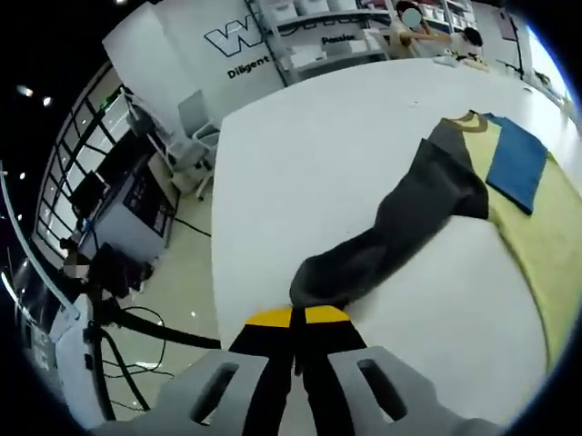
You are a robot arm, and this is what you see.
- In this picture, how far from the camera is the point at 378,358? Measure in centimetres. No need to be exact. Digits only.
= 5
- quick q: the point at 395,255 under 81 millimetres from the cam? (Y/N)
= N.
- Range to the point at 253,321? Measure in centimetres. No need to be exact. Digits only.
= 9
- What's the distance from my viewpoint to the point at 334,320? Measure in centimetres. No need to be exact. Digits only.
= 9
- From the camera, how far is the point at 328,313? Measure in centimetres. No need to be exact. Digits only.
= 9
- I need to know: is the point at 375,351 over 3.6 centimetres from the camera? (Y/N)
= Y.
